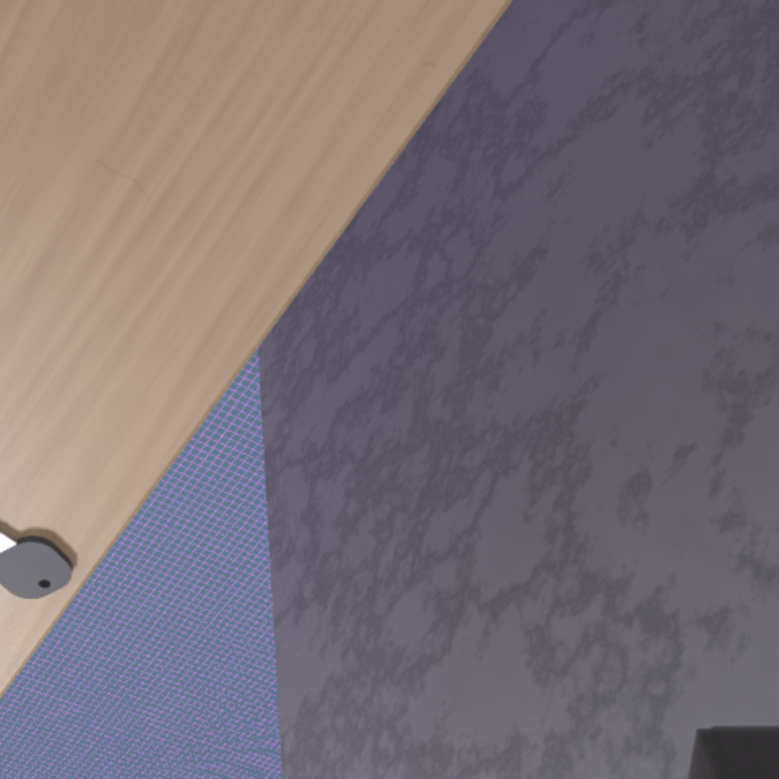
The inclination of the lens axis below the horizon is 52 degrees.
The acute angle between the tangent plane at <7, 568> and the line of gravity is 90 degrees.
